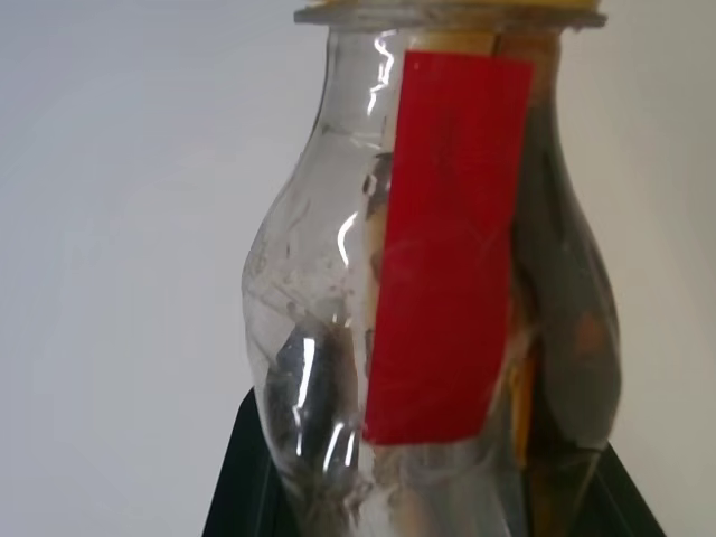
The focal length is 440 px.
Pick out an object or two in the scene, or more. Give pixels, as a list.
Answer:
- red label [448,247]

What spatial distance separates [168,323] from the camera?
327 millimetres

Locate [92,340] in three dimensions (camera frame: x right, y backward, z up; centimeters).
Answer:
(-20.2, -33.3, -5.3)

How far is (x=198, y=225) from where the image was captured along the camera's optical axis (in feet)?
1.044

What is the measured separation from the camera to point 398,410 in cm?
7.5

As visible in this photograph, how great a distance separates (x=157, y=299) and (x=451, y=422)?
30.1 centimetres

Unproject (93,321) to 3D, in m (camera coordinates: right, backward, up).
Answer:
(-0.200, -0.332, -0.038)

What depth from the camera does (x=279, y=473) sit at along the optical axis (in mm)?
66

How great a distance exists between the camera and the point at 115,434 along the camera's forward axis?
13.27 inches

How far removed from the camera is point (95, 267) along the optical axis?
32.8 centimetres

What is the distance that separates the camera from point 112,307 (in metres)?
0.330

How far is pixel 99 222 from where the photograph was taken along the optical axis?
32.5cm
